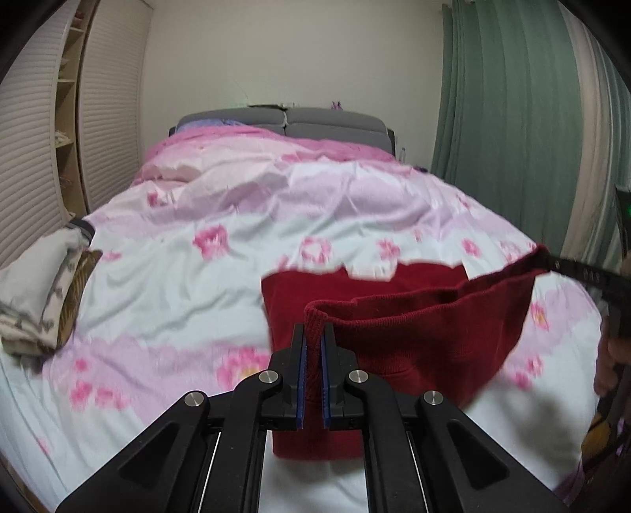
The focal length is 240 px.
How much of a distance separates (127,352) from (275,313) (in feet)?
0.69

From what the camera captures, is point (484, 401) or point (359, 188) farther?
point (359, 188)

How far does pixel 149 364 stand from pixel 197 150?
0.67 meters

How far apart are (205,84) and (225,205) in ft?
6.50

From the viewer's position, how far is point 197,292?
1.045 feet

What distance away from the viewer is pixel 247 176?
1.571 ft

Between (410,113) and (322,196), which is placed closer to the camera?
(322,196)

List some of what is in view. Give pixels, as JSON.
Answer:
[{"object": "red knit garment", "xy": [414, 327]}]

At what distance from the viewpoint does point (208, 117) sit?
148.2cm

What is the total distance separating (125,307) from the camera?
29.1cm

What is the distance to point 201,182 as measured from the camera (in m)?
0.52

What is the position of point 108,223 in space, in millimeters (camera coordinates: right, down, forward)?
(-528, -115, 455)

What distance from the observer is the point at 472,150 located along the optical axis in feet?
5.20

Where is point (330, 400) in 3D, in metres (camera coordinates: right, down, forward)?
(0.006, 0.042, 0.069)

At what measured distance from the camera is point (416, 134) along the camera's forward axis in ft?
6.72

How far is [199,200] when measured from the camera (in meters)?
0.48

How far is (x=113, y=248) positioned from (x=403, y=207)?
0.65 meters

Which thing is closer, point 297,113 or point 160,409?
point 160,409
